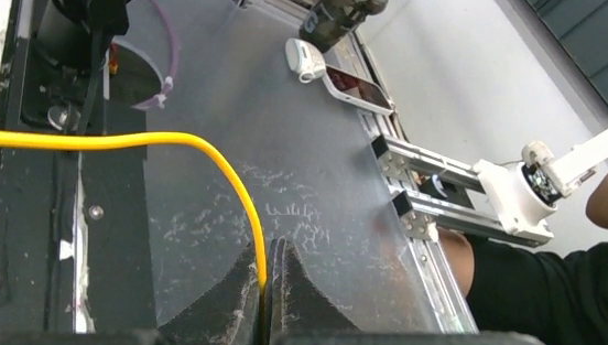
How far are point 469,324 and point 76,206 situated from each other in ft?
1.72

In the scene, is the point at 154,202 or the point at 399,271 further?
the point at 399,271

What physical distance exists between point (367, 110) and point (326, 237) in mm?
333

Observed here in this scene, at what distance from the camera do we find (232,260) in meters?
0.46

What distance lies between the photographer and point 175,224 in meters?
0.44

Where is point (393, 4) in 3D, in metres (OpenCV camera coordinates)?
(0.545, -1.019, 2.950)

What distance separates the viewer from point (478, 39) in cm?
245.5

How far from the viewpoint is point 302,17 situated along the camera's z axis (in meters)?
0.90

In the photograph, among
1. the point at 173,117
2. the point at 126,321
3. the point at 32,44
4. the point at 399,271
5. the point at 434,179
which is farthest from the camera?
the point at 434,179

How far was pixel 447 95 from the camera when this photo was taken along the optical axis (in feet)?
8.39

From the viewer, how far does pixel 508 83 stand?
7.552ft

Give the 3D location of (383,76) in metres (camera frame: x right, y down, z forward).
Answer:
(0.485, -0.583, 2.944)

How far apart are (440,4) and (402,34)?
275 millimetres

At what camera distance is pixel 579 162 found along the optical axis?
839 mm

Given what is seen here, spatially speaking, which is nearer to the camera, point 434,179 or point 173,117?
point 173,117

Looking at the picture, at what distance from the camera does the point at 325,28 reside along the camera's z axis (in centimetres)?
79.6

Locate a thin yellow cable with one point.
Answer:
[99, 140]

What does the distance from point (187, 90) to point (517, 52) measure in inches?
83.29
